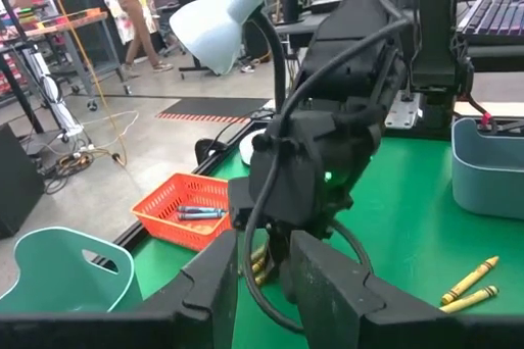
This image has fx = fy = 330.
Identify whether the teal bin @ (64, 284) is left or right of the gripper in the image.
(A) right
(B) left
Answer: B
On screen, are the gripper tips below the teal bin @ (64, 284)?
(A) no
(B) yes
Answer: A
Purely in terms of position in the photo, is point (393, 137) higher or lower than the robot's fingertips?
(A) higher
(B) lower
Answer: A
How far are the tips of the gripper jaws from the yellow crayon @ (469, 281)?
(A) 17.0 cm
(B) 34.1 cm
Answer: B
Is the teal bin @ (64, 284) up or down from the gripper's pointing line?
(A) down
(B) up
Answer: A
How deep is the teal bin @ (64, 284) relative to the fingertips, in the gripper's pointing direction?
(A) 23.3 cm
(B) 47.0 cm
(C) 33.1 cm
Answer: A
